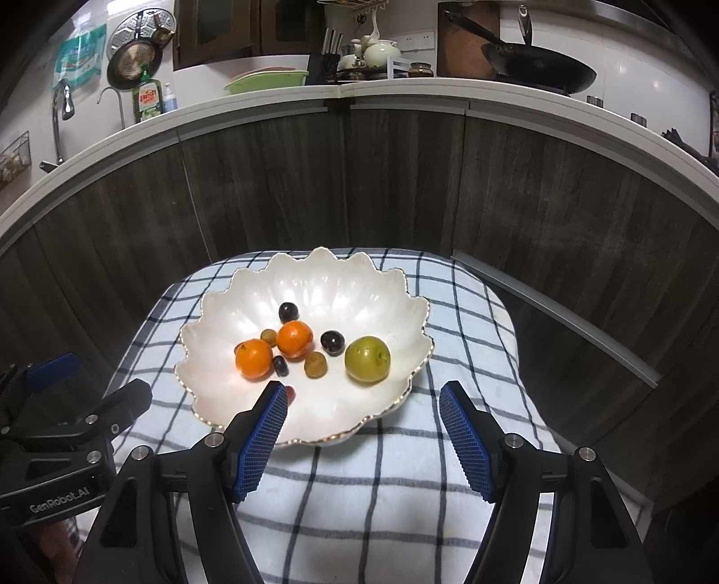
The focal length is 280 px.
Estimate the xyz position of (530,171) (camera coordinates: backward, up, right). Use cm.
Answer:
(-38.3, 24.5, 29.7)

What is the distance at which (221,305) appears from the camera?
335mm

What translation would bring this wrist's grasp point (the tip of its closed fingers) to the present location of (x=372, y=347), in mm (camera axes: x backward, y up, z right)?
(-146, -2, 8)

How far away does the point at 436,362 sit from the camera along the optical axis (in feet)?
1.044

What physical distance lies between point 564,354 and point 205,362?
0.656m

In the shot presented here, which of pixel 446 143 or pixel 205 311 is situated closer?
pixel 205 311

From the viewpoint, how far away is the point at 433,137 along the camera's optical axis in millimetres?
493

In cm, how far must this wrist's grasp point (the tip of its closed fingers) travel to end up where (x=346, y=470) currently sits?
15.1

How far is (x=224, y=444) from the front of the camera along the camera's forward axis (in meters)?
0.072

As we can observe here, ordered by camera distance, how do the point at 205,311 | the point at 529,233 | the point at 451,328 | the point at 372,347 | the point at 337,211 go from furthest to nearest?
the point at 337,211 → the point at 529,233 → the point at 451,328 → the point at 205,311 → the point at 372,347

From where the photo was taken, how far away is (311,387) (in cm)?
29.2

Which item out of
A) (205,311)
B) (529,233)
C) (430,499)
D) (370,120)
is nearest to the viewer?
(430,499)

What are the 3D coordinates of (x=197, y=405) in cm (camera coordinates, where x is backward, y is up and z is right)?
(-21.1, -8.9, -15.2)

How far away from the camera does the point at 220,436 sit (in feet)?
0.244

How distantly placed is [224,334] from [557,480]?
0.363 m

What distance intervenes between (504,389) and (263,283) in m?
0.343

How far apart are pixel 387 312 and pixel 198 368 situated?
0.237 meters

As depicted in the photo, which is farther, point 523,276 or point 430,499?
point 523,276

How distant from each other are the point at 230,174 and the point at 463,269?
55.1 cm

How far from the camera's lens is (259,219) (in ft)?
2.161

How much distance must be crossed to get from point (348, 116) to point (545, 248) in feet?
1.966

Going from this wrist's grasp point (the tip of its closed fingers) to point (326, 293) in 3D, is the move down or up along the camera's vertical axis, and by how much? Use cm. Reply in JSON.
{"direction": "up", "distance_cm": 5.8}

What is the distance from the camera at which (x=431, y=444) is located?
0.241 metres

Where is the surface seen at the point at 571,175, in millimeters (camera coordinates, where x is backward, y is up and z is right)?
(-325, 223, 348)

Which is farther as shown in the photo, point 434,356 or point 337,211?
point 337,211

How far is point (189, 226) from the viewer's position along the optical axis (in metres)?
0.532

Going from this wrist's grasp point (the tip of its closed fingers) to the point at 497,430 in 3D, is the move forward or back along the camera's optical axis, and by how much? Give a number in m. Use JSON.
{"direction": "back", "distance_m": 0.049}
